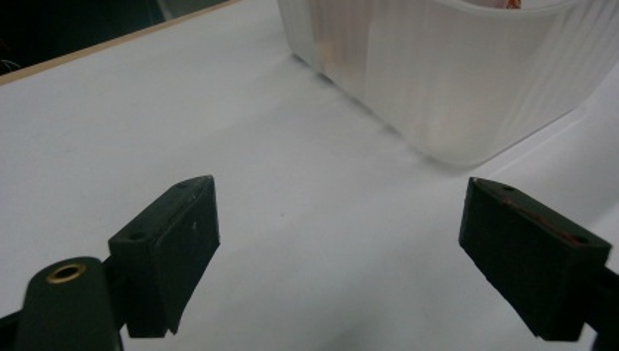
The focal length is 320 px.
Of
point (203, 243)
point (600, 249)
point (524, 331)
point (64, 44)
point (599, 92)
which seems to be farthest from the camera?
point (64, 44)

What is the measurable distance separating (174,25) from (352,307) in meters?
0.402

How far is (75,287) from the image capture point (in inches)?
2.28

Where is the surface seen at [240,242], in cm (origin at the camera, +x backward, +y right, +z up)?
(-17.1, -3.8, -3.6)

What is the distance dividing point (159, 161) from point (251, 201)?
0.082 metres

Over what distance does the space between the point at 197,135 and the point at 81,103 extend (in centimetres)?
14.0

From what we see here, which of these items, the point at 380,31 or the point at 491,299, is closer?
the point at 491,299

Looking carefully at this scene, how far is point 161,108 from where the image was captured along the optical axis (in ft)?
0.880

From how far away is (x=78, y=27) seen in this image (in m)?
1.332

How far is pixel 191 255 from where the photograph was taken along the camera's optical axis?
0.273 feet

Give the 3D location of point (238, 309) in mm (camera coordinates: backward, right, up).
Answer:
(-147, -33, -62)

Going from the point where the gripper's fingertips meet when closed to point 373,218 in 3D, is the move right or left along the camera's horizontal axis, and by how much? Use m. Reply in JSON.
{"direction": "right", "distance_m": 0.025}

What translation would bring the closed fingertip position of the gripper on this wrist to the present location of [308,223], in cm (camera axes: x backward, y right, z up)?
(-6.1, -1.0, -1.8)

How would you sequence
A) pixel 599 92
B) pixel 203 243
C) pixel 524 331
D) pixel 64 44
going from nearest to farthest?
1. pixel 203 243
2. pixel 524 331
3. pixel 599 92
4. pixel 64 44

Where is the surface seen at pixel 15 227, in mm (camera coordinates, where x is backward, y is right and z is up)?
(-197, -184, -32)

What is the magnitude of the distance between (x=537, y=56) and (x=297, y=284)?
14.2 centimetres

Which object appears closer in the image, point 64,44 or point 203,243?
point 203,243

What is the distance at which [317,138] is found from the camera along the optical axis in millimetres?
221

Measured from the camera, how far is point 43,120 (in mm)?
277

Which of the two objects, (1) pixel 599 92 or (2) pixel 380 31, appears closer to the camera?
(2) pixel 380 31

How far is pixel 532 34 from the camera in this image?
0.117 m

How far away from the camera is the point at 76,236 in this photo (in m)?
0.187

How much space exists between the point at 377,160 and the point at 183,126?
152 millimetres

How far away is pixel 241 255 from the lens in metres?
0.166

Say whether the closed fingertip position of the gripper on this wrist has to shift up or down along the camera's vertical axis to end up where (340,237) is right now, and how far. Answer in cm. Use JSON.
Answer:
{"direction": "down", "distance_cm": 2.5}

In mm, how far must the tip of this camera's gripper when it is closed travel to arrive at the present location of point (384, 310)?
63

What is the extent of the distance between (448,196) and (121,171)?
0.214 metres
